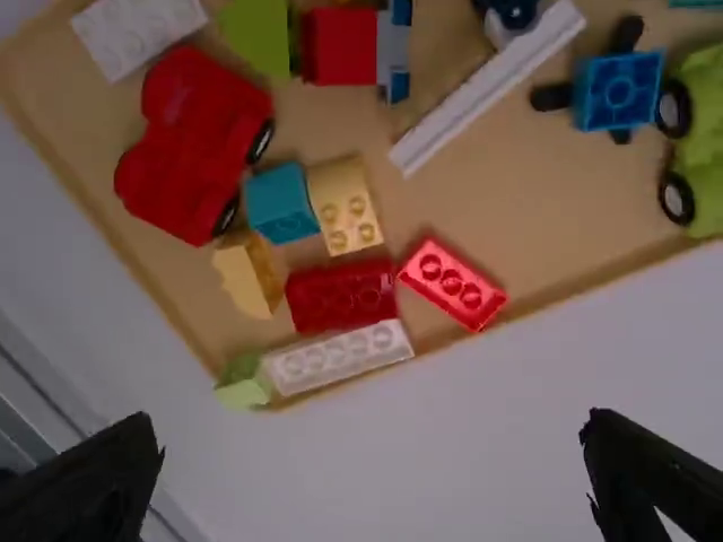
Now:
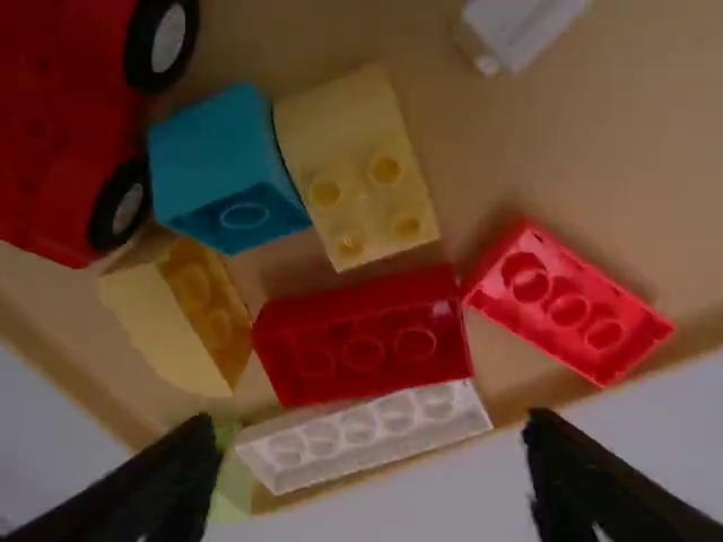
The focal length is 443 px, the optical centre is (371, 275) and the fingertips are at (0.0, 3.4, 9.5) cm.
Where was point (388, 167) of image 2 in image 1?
[359, 206]
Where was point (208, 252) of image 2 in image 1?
[264, 243]
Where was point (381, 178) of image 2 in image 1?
[356, 211]
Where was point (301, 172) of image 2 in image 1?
[318, 206]
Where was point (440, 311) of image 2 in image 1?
[382, 280]
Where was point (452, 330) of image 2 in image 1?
[389, 291]
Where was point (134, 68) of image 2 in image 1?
[247, 157]
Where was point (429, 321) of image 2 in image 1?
[377, 285]
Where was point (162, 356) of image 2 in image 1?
[239, 294]
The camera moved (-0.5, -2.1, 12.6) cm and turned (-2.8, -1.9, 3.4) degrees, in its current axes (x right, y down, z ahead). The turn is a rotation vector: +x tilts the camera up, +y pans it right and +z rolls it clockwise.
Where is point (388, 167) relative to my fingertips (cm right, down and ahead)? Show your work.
Match in image 1: (359, 206)
Lens distortion: small, but the parallax is too slight for a reliable depth
Depth ~ 11.3 cm
Right of the camera = (x - centre x) * depth / focal length = (388 - 371) * 11.3 / 443 = 0.4 cm
Down from the camera = (y - centre y) * depth / focal length = (167 - 275) * 11.3 / 443 = -2.8 cm
Offset = (right, down, depth) - fingertips = (0.4, -2.8, 11.3) - (0.0, 3.4, 9.5) = (0.4, -6.2, 1.8) cm
If I closed now, would that point be between the fingertips? no
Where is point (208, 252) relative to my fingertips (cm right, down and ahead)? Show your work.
Match in image 1: (264, 243)
Lens distortion: small
With the camera's turn undone = (264, 243) rotated by (2.8, 1.9, -3.4) degrees = (277, 227)
Parallax in x = 277 - 208 = 69 px
Pixels from centre = 277 - 371 = -94 px
Depth = (focal length * move right - pixels from centre * move ahead) / parallax = (443 * (-0.5) - (-94) * 12.6) / 69 = (-221.5 - (-1184.4)) / 69 = 962.9 / 69 = 14.0 cm
Right of the camera = (x - centre x) * depth / focal length = (208 - 371) * 14.0 / 443 = -5.2 cm
Down from the camera = (y - centre y) * depth / focal length = (252 - 275) * 14.0 / 443 = -0.7 cm
Offset = (right, down, depth) - fingertips = (-5.2, -0.7, 14.0) - (0.0, 3.4, 9.5) = (-5.2, -4.1, 4.5) cm
If I closed now, would that point be between the fingertips? no
